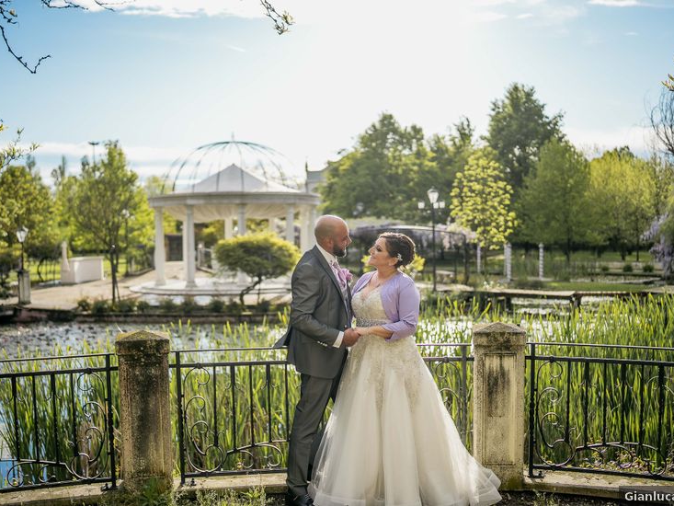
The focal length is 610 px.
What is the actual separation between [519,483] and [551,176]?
119ft

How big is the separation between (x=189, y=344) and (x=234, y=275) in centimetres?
881

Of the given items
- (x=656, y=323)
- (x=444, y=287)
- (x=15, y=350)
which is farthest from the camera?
(x=444, y=287)

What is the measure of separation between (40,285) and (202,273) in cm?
987

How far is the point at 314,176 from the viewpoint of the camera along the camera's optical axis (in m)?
70.6

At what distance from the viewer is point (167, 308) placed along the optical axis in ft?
72.1

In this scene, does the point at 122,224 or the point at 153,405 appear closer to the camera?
the point at 153,405

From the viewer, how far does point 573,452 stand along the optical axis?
5409 millimetres

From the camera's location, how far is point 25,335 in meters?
19.2

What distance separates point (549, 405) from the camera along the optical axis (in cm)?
675

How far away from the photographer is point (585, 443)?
18.1 feet

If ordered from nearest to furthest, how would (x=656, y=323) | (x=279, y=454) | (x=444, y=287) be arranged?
(x=279, y=454), (x=656, y=323), (x=444, y=287)

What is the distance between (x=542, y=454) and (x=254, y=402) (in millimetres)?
3281

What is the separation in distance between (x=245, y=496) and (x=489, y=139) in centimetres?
4581

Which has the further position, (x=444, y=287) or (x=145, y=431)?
(x=444, y=287)

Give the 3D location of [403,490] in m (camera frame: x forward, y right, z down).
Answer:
(4.25, 0.46, 1.66)

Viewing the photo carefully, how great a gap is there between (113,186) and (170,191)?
22.8 feet

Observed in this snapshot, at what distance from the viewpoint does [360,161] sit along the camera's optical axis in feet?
162

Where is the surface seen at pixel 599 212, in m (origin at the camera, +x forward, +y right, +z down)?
(37.83, 16.23, -2.48)

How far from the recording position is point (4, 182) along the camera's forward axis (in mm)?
35213

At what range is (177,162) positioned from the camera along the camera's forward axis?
109ft

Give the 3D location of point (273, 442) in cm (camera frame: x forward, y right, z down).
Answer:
(556, -58, 173)

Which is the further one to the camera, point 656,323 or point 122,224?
point 122,224
